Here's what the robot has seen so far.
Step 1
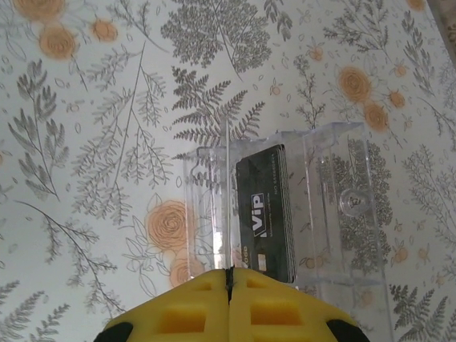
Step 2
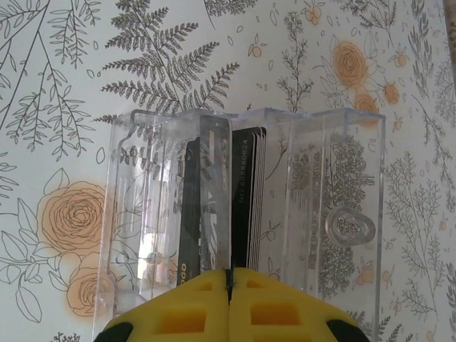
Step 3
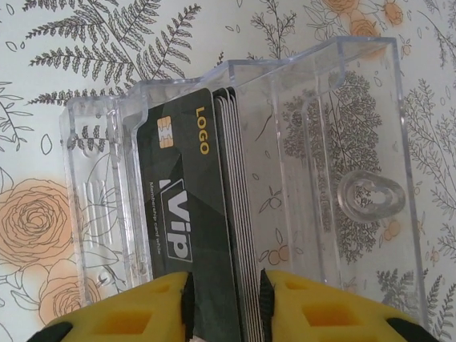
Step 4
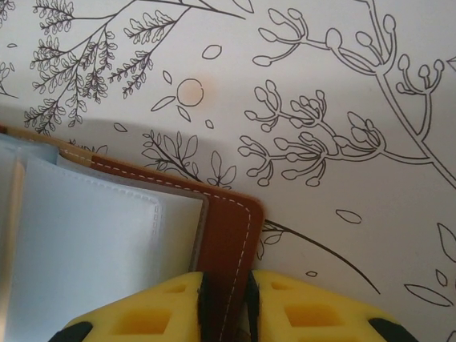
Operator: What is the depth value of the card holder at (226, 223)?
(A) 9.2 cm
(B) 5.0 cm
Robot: (A)
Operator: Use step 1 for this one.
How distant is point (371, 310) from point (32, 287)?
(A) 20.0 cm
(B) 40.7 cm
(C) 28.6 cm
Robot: (C)
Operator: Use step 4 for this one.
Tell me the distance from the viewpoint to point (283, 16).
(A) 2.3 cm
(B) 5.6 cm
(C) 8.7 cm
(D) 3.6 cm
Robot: (C)
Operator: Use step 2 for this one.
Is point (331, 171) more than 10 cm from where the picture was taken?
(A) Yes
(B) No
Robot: (A)
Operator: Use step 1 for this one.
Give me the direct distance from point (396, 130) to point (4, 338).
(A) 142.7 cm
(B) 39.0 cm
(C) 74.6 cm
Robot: (B)
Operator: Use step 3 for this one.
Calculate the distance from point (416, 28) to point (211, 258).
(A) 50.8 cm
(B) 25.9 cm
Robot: (B)
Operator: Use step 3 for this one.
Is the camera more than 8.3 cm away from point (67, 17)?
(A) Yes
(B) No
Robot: (A)
